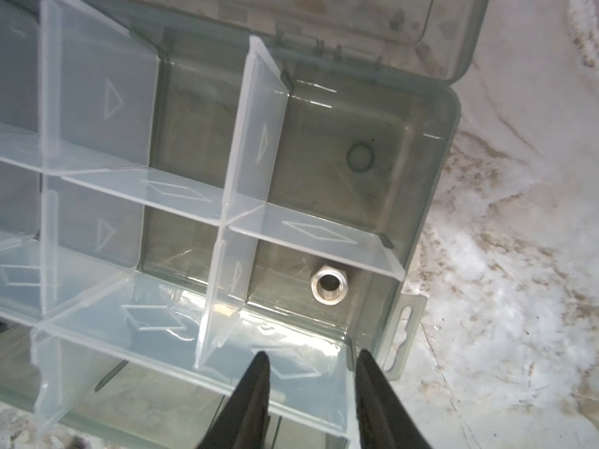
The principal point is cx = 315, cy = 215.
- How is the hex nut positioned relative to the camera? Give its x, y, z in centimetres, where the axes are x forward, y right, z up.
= 15.6, 1.0, -3.7
